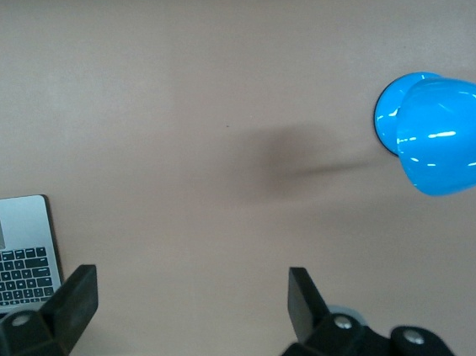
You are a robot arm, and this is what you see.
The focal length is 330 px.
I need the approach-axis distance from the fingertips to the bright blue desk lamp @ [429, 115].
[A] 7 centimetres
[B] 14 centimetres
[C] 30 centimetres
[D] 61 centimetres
[B]
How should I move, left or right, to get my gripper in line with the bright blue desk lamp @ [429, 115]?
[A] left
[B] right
[B]
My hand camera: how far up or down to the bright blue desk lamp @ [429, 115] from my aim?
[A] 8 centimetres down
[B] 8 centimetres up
[B]
